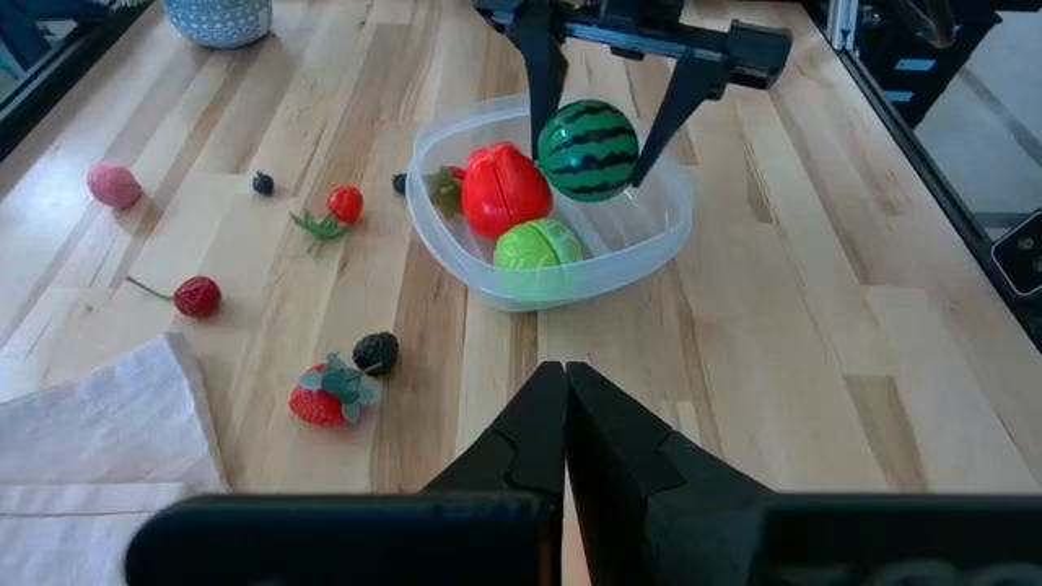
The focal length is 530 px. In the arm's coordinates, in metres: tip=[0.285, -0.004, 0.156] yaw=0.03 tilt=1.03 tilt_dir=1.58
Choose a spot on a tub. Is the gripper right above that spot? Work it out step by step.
Tub: pixel (650, 243)
Spot straight below the gripper: (537, 573)
Offset right in the image: about 0.066 m
Offset up in the image: about 0.168 m
Image right, in the arm's axes = (cos(yaw), sin(yaw)) = (cos(0.03), sin(0.03)) = (1.000, 0.030)
Image up, in the arm's axes = (-sin(yaw), cos(yaw)) = (-0.030, 1.000)
Move = offset right * image right + offset up * image up = 0.066 * (1.000, 0.030) + 0.168 * (-0.030, 1.000) = (0.061, 0.170) m
Target = tip + move = (0.285, -0.004) + (0.061, 0.170) = (0.346, 0.166) m
Distance to move = sqrt(0.061^2 + 0.170^2) = 0.181 m
Lined up (within 0.02 m)? 0.181 >= 0.02, so no
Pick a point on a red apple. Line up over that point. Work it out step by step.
Red apple: pixel (502, 188)
Spot straight below the gripper: (537, 573)
Offset right in the image: about -0.022 m
Offset up in the image: about 0.202 m
Image right, in the arm's axes = (cos(yaw), sin(yaw)) = (cos(0.03), sin(0.03)) = (1.000, 0.030)
Image up, in the arm's axes = (-sin(yaw), cos(yaw)) = (-0.030, 1.000)
Move = offset right * image right + offset up * image up = -0.022 * (1.000, 0.030) + 0.202 * (-0.030, 1.000) = (-0.028, 0.201) m
Target = tip + move = (0.285, -0.004) + (-0.028, 0.201) = (0.257, 0.197) m
Distance to move = sqrt((-0.028)^2 + 0.201^2) = 0.203 m
Lined up to begin with (within 0.02 m)? 0.203 >= 0.02, so no
